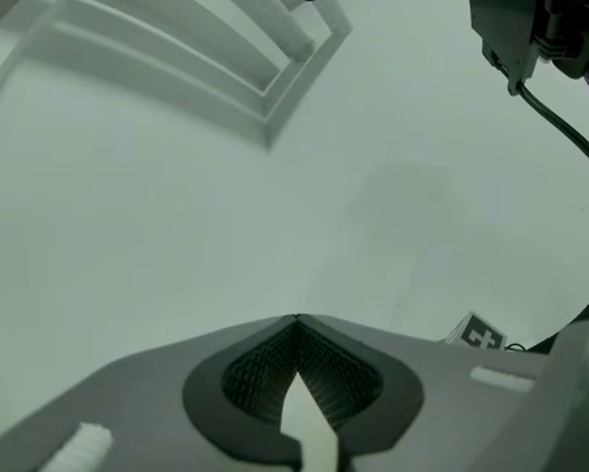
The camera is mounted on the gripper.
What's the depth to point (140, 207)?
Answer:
That's 0.39 meters.
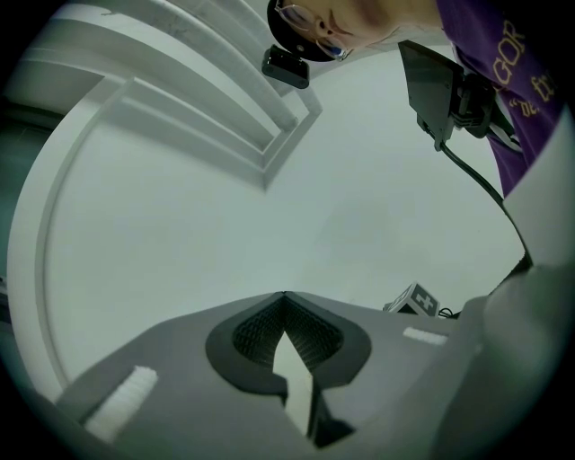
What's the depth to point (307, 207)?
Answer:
That's 0.70 meters.
